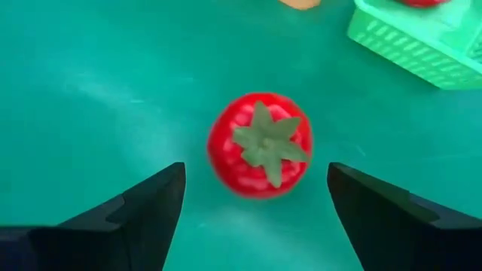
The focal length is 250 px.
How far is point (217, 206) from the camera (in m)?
0.198
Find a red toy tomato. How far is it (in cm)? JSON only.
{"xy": [260, 141], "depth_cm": 13.8}
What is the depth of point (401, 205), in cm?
6.9
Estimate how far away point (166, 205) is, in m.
0.082
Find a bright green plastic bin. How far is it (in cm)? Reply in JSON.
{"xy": [427, 38], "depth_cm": 14.2}
